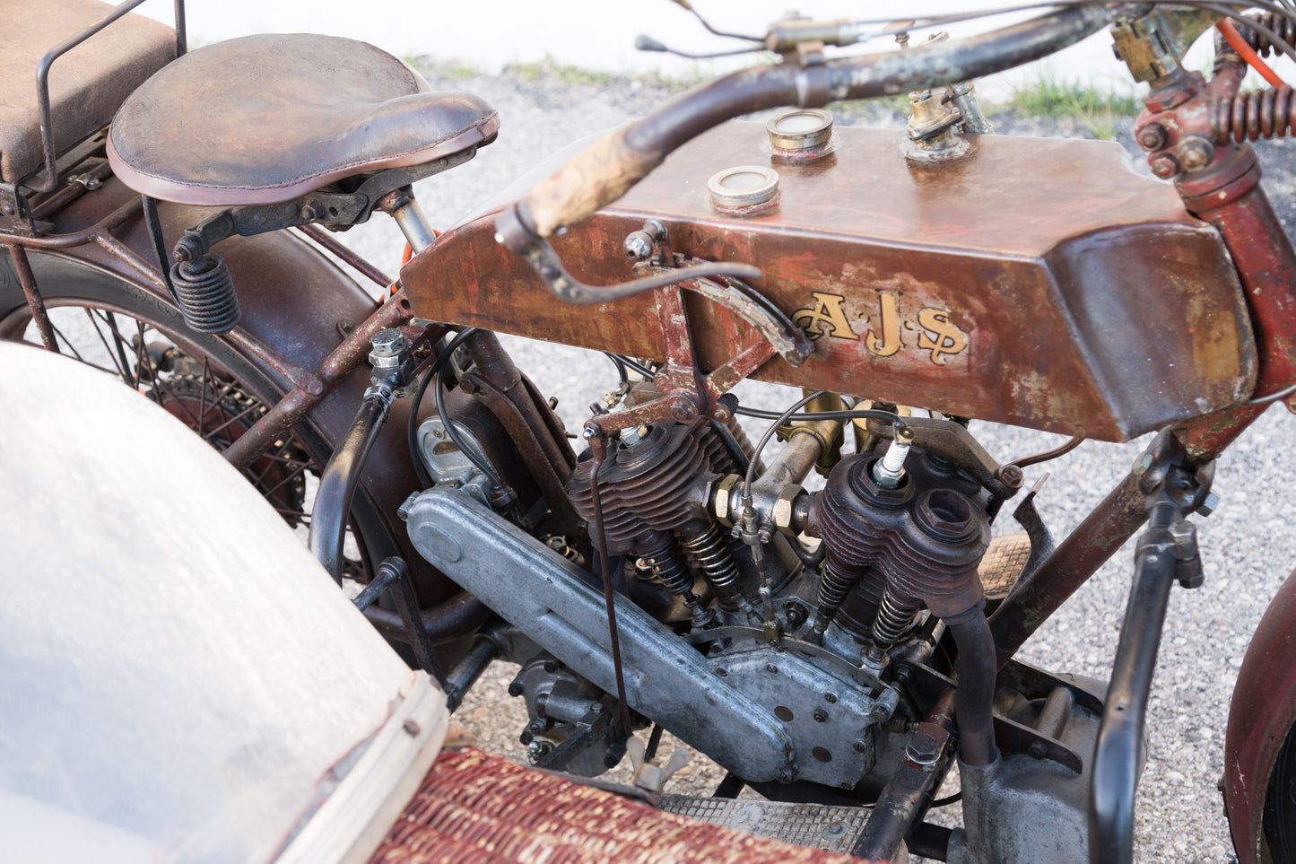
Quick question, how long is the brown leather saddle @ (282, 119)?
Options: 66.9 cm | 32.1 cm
32.1 cm
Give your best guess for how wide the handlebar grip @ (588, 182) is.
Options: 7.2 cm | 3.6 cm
3.6 cm
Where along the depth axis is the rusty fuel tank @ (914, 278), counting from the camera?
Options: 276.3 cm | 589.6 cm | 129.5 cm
129.5 cm
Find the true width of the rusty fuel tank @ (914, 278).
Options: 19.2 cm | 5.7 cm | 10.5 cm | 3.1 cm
19.2 cm
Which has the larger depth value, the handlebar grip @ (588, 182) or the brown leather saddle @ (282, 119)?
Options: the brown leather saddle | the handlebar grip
the brown leather saddle
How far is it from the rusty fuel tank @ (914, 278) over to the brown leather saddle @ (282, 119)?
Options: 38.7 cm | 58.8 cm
58.8 cm
